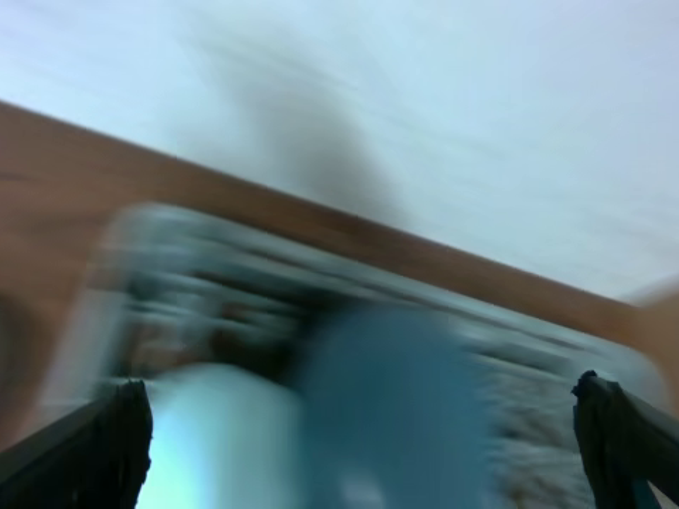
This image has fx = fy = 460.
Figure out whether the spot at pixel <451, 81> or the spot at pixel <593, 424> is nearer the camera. The spot at pixel <593, 424>, I think.
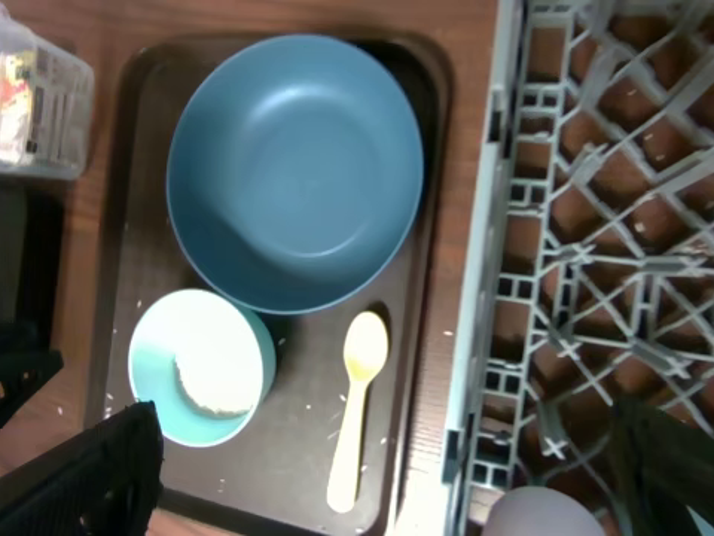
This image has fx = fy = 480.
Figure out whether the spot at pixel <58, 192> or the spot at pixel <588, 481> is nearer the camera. The spot at pixel <588, 481>, I think.
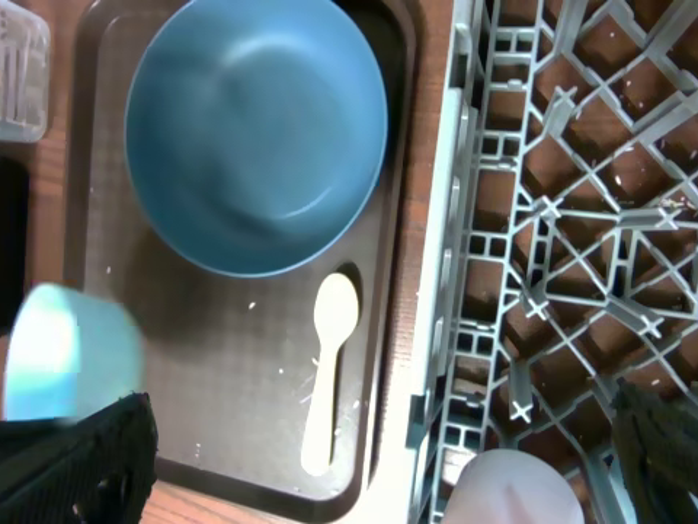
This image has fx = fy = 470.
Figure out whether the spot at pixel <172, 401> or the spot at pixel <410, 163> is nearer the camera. The spot at pixel <410, 163>, I think.
